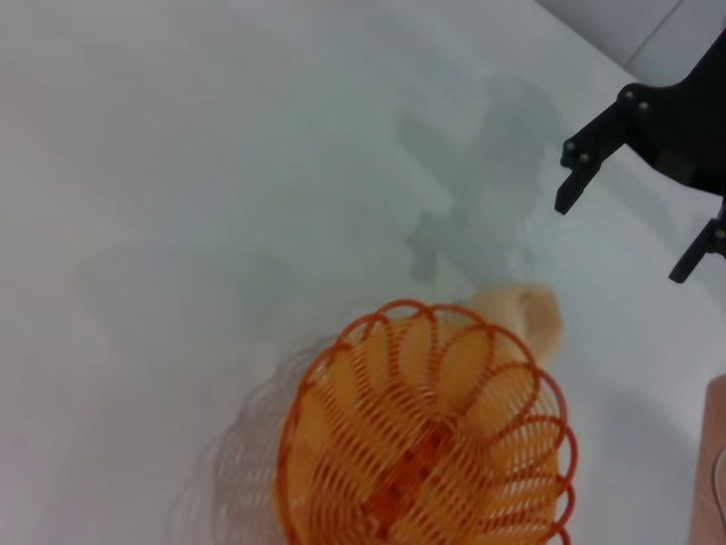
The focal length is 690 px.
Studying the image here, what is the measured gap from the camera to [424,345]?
35.0 centimetres

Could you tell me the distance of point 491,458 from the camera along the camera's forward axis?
1.114 ft

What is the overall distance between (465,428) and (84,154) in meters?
0.248

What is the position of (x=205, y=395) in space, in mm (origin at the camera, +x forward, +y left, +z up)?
(324, 70, -56)

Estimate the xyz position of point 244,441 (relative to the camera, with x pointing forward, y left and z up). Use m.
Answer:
(0.319, 0.051, -0.076)

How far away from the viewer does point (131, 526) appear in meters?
0.276

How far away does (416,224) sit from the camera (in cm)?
47.3

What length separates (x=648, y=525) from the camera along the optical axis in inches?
15.94

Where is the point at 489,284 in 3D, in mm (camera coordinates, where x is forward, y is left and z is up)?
(470, -91, -6)

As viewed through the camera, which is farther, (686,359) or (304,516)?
(686,359)

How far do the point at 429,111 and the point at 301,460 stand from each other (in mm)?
361

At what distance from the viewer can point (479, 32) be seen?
70.0cm

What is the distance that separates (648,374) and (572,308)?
0.069m

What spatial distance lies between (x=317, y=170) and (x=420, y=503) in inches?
9.09

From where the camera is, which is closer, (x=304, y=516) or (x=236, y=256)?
(x=304, y=516)

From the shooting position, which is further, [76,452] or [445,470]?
[445,470]

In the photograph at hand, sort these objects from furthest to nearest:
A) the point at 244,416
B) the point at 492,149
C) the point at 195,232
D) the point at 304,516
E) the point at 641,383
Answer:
the point at 492,149 > the point at 641,383 > the point at 195,232 > the point at 244,416 > the point at 304,516

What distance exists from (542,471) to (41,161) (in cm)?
29.3

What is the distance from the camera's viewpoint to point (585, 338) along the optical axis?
483 mm

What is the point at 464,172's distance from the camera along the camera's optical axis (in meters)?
0.539

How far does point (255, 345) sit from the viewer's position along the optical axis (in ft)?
1.160

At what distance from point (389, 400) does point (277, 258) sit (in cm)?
10.9

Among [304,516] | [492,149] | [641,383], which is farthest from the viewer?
[492,149]
